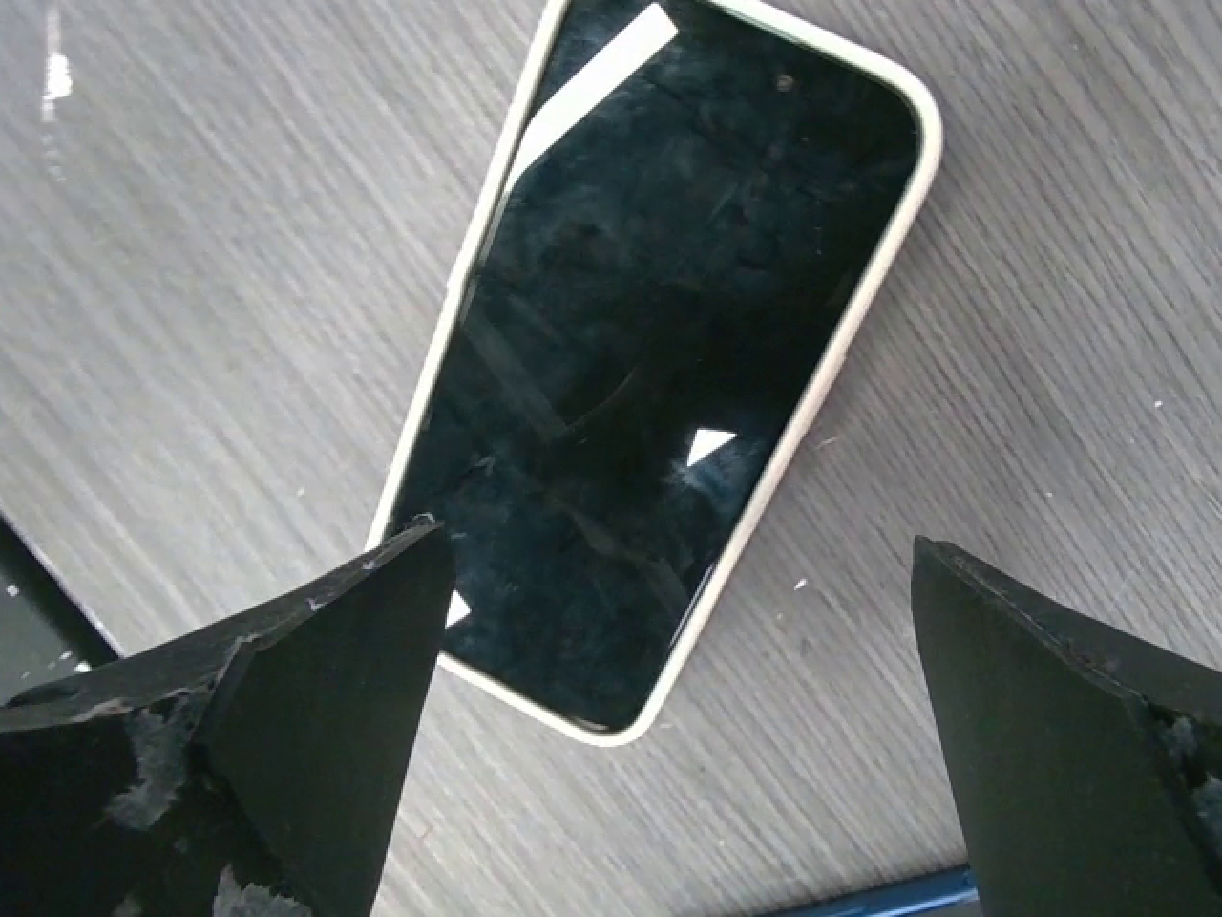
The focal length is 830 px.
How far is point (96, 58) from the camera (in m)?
0.18
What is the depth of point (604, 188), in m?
0.15
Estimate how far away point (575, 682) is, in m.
0.18
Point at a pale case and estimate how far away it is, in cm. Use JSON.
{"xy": [663, 365], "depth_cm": 16.1}
